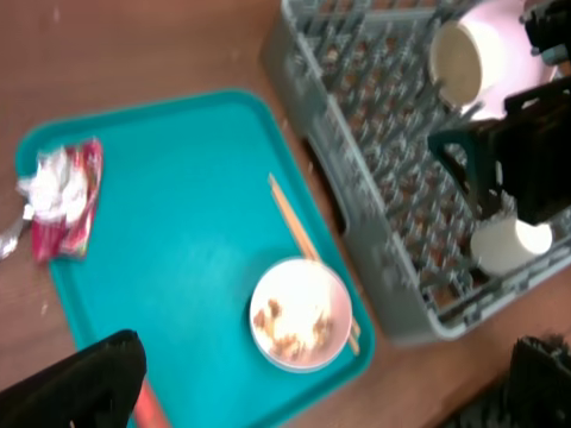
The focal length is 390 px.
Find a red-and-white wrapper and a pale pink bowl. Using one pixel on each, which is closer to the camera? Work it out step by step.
Red-and-white wrapper: pixel (61, 190), depth ≈ 39.6 cm
Pale pink bowl: pixel (296, 274), depth ≈ 46.6 cm
Compare the depths: 39.6 < 46.6
Answer: red-and-white wrapper
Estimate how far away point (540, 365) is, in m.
0.083
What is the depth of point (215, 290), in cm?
45.2
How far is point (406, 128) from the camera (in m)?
0.624
